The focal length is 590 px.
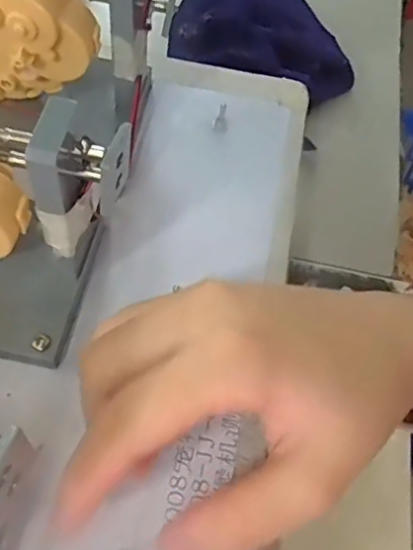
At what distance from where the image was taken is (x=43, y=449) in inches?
8.35

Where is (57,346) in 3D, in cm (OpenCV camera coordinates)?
(-5.7, 2.7, 22.4)

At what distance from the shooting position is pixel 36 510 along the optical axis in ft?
0.67

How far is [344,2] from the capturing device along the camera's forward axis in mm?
473

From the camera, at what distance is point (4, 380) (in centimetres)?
22.4

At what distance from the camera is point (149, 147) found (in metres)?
0.29

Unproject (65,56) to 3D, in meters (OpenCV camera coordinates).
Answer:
(-0.060, -0.094, 0.246)

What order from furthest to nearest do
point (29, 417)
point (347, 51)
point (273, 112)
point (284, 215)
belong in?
point (347, 51)
point (273, 112)
point (284, 215)
point (29, 417)

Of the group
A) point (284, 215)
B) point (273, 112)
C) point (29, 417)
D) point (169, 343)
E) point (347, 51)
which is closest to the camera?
point (169, 343)

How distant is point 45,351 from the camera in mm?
223

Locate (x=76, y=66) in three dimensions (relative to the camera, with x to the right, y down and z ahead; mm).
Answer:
(-57, -91, 250)

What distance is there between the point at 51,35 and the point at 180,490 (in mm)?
183

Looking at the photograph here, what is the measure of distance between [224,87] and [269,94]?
24 mm

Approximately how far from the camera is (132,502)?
20.7 centimetres

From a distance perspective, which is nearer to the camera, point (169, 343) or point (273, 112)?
point (169, 343)

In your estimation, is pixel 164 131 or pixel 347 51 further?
pixel 347 51

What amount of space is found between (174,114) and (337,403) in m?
0.18

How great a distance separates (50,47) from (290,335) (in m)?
0.15

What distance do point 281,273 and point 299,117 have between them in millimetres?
96

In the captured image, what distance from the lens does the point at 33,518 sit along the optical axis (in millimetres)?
202

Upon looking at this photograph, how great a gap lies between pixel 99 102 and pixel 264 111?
8.6 cm

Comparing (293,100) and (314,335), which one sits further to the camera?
(293,100)

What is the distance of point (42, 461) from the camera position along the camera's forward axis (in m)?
0.21
